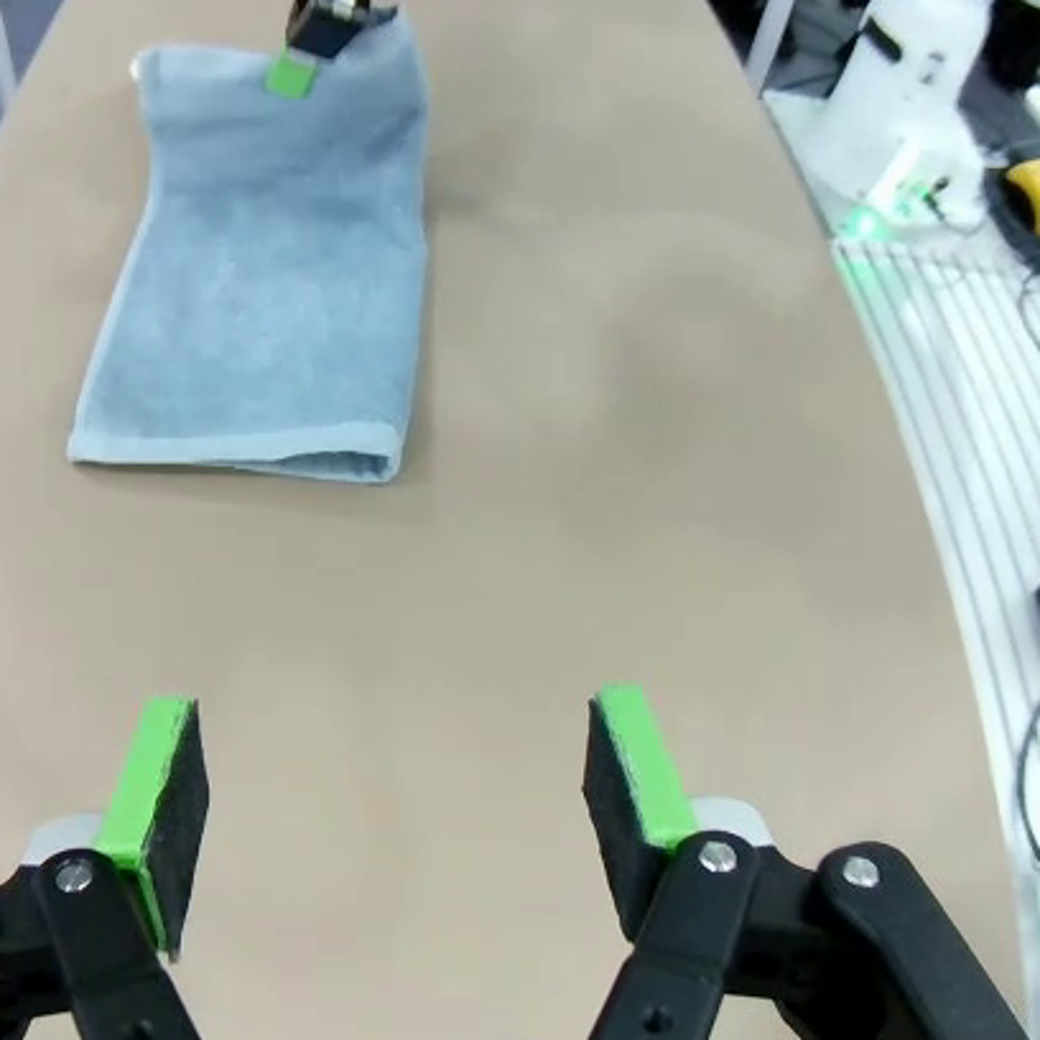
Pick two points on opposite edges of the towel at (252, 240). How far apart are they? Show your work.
True size ~ 17.7 cm
Opposite edges: (139, 232), (423, 253)
Size in pixels = sqrt((423 - 139)**2 + (253 - 232)**2) = 285 px
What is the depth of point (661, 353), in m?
0.523
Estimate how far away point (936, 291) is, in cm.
77.6
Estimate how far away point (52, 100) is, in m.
0.633
